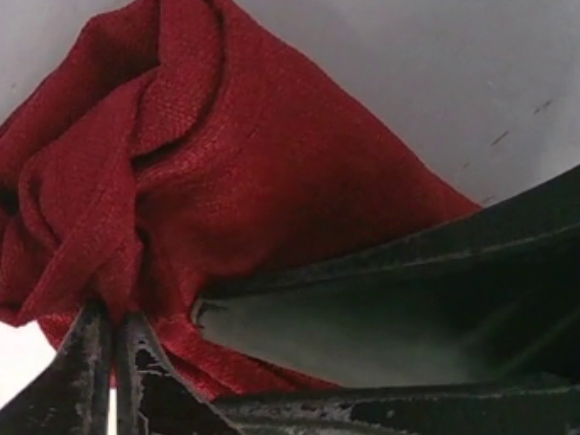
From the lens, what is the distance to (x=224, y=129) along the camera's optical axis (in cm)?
13.2

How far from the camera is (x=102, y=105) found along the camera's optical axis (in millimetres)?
129

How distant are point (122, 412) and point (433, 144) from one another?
4.60 inches

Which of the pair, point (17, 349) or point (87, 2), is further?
point (17, 349)

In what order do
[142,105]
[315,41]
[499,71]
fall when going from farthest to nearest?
1. [499,71]
2. [315,41]
3. [142,105]

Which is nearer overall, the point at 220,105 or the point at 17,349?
the point at 220,105

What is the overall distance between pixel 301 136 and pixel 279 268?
0.102 feet

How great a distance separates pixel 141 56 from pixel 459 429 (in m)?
0.084

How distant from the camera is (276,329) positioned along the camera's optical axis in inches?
6.15

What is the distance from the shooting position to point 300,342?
15.8 centimetres

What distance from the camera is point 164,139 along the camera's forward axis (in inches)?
5.08

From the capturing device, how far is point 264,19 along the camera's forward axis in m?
0.152

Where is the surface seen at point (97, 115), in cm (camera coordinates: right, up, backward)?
(-3.5, 1.9, -12.9)

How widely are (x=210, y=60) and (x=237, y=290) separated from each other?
48mm

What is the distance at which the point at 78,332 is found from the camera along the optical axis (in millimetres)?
118

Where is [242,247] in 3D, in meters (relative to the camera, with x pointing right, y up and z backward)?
(-0.010, -0.006, -0.152)

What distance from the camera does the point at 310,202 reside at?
0.508ft

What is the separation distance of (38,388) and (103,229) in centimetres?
3.9

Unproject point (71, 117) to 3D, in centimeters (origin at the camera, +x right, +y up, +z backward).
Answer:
(-4.2, 1.9, -13.6)

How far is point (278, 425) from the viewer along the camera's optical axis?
136 mm

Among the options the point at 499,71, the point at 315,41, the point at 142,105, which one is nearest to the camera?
the point at 142,105
